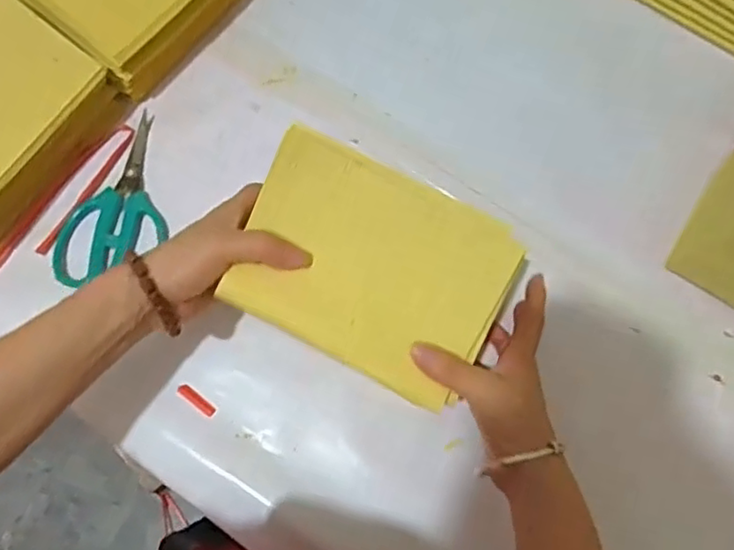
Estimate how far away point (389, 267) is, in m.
0.393
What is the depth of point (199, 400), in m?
0.460
